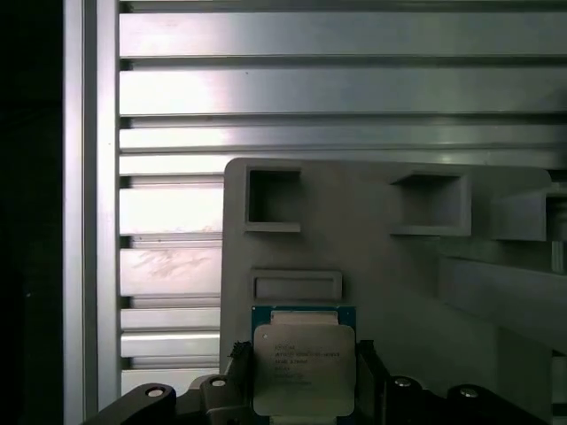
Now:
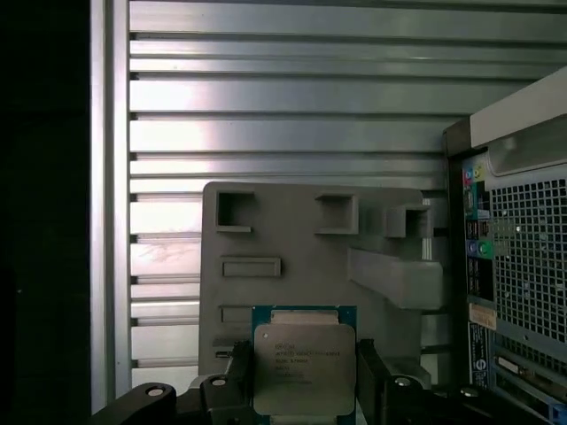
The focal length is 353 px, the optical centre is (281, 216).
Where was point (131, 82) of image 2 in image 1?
[121, 16]
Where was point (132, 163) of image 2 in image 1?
[123, 132]
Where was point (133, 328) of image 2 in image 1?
[124, 372]
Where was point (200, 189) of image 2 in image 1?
[221, 170]
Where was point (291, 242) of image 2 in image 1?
[355, 247]
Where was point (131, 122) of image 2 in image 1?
[122, 73]
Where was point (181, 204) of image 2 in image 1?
[192, 191]
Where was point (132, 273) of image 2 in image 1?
[122, 291]
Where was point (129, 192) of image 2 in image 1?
[119, 174]
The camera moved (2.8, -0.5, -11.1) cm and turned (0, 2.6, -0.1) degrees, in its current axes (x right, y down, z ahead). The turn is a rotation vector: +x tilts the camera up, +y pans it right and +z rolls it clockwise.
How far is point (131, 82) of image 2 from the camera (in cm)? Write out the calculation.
Same point in image 1: (121, 16)
Lens distortion: small
With the camera's turn undone = (121, 16) rotated by (0, -2.6, 0.1) degrees = (102, 11)
Parallax in y = 11 - 82 = -71 px
Pixels from centre = 11 - 216 = -205 px
Depth = (focal length * move down - pixels from centre * move ahead) / parallax = (353 * (-0.5) - (-205) * (-11.1)) / (-71) = (-176.5 - 2275.5) / (-71) = -2452 / (-71) = 34.5 cm
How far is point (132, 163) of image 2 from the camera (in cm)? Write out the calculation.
Same point in image 1: (123, 132)
Lens distortion: small
With the camera's turn undone = (123, 132) rotated by (0, -2.6, 0.1) degrees = (104, 130)
Parallax in y = 130 - 163 = -33 px
Pixels from centre = 130 - 216 = -86 px
Depth = (focal length * move down - pixels from centre * move ahead) / parallax = (353 * (-0.5) - (-86) * (-11.1)) / (-33) = (-176.5 - 954.6) / (-33) = -1131.1 / (-33) = 34.3 cm
